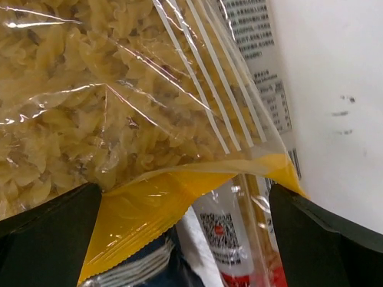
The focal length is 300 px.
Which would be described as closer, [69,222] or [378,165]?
[69,222]

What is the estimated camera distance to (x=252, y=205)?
0.582 feet

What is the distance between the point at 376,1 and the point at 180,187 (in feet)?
0.54

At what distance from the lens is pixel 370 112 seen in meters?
0.20

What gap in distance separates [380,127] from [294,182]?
0.11m

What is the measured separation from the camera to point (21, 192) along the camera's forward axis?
0.519 ft

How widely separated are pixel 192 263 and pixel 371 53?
7.63 inches

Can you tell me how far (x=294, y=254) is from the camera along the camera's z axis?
4.40 inches

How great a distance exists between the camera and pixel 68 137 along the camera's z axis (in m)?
0.16

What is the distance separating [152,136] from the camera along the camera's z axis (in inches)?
6.10

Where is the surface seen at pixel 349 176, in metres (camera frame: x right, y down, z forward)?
(0.114, 0.024, 0.214)

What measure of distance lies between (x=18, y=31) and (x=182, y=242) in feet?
0.56

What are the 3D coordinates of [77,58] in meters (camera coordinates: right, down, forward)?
(-0.058, -0.043, 0.154)

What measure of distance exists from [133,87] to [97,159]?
4.1 cm

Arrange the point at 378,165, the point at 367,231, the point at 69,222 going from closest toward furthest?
the point at 367,231 → the point at 69,222 → the point at 378,165

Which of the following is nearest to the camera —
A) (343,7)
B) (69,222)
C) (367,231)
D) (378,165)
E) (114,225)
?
(367,231)

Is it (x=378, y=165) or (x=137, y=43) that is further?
(x=378, y=165)

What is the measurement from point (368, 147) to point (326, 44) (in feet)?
0.26

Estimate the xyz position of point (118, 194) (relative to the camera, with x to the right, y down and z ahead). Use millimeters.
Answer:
(-37, 26, 151)

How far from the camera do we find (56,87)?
0.512ft

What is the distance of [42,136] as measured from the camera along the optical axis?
157 millimetres

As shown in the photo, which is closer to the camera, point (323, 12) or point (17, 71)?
point (17, 71)

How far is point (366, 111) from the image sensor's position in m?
0.20
